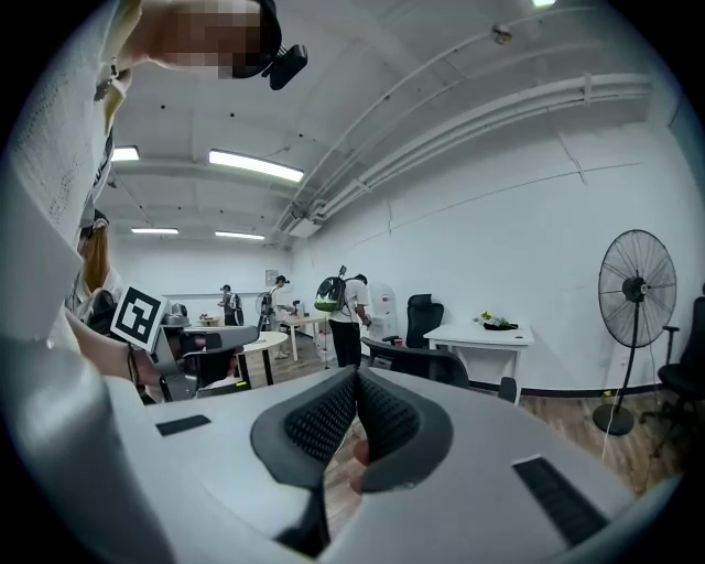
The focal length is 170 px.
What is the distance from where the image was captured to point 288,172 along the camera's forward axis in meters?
2.654

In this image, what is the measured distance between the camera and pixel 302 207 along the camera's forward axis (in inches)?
182.88

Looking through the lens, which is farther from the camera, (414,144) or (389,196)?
(389,196)

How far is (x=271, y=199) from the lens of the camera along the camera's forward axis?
4369 mm

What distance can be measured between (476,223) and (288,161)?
382.9 cm

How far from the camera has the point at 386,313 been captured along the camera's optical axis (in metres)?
2.947

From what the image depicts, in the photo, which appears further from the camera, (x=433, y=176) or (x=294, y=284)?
(x=294, y=284)

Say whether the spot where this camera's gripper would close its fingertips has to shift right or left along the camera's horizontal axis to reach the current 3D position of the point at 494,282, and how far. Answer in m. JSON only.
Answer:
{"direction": "right", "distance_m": 1.904}

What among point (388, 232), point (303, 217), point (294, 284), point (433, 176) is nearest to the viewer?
point (433, 176)

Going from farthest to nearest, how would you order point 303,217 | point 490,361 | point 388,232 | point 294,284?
point 294,284, point 303,217, point 388,232, point 490,361

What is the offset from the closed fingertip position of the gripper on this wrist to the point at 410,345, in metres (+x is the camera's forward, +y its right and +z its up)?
(2.491, 0.920, -0.998)

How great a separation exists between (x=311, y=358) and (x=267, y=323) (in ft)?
6.296

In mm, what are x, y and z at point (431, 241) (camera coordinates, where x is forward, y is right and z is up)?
(2656, 1294, 690)

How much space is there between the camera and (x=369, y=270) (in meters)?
3.725

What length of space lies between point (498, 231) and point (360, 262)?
2826 mm

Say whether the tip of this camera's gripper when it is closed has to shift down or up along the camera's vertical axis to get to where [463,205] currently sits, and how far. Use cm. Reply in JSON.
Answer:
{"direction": "up", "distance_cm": 127.0}

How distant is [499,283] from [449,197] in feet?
5.176

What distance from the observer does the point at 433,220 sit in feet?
8.614

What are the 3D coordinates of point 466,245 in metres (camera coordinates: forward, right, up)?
(2.212, 1.676, 0.561)

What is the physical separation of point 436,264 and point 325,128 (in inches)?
120.87

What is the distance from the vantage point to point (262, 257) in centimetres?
669.8

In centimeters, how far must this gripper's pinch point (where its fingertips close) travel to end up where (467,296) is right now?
264.8

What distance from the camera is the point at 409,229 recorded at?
9.796 ft

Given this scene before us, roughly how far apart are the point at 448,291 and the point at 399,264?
1070mm

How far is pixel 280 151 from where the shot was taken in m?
2.726

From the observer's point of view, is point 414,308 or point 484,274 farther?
point 414,308

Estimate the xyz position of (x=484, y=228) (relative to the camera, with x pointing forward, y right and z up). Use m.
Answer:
(2.006, 1.869, 0.780)
